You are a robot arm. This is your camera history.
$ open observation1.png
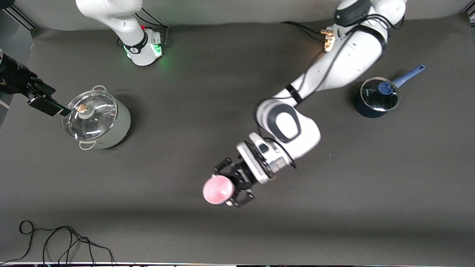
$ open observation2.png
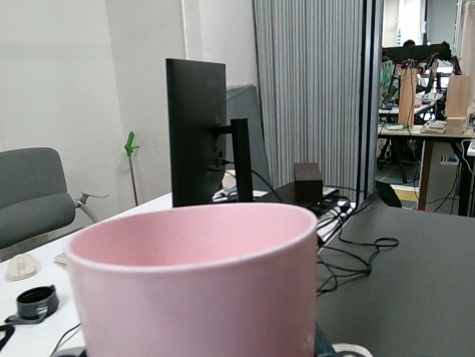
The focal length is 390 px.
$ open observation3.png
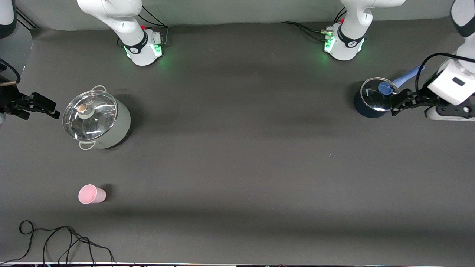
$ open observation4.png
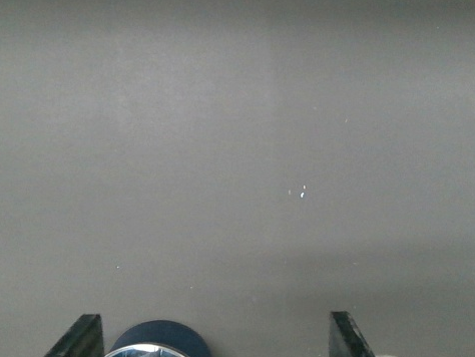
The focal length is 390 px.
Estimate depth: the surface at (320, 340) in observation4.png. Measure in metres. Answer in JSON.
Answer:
{"answer_m": 0.56}
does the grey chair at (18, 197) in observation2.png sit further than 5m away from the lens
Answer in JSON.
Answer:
{"answer": false}
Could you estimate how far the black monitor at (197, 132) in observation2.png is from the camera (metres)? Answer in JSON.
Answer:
{"answer_m": 0.80}
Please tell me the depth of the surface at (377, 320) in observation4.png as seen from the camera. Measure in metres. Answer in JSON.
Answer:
{"answer_m": 0.56}
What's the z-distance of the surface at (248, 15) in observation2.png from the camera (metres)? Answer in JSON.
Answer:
{"answer_m": 2.50}
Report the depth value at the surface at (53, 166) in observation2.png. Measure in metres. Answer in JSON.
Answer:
{"answer_m": 2.05}
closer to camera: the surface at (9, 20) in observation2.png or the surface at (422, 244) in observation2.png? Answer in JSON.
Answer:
{"answer": "surface at (422, 244) in observation2.png"}
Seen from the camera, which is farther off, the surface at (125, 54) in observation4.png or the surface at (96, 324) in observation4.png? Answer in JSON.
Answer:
{"answer": "surface at (125, 54) in observation4.png"}
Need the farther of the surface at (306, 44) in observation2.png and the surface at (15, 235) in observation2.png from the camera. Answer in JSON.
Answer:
{"answer": "surface at (306, 44) in observation2.png"}
